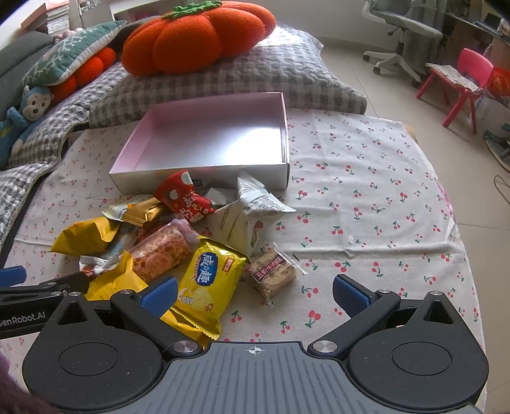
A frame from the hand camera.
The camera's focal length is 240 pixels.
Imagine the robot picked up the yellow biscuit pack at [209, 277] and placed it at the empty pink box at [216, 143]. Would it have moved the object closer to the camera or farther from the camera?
farther

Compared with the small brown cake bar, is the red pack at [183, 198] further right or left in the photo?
left

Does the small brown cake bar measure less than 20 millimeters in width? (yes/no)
no

